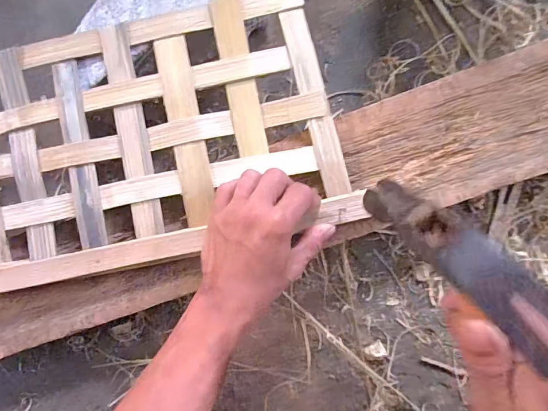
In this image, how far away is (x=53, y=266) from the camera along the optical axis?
13.43 inches

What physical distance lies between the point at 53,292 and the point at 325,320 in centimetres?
27.3

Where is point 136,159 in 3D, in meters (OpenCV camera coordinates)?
(-0.131, -0.044, 0.357)

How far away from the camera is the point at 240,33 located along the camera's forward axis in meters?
0.37

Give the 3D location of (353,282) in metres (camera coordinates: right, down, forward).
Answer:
(0.076, 0.077, 0.423)

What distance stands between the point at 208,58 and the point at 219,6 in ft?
0.16

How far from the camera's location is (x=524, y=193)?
1.439 ft

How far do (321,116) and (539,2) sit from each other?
0.886ft

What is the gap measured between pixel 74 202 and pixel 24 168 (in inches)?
2.32

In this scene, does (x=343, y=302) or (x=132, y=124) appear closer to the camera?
(x=132, y=124)

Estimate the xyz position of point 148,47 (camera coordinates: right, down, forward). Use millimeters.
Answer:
(-122, -152, 362)

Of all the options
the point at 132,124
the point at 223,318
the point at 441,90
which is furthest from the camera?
the point at 441,90

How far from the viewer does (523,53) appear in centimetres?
39.5

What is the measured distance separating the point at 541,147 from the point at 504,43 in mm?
125

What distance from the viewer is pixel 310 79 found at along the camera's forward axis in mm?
372

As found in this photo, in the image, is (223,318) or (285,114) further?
(285,114)

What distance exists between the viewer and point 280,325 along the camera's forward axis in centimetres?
41.9

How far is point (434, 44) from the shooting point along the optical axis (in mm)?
441

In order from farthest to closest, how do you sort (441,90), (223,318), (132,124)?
(441,90)
(132,124)
(223,318)

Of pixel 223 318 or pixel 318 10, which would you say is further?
pixel 318 10

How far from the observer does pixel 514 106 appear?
1.308 ft

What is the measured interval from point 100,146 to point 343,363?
1.058 feet

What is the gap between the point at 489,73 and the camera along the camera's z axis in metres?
0.39
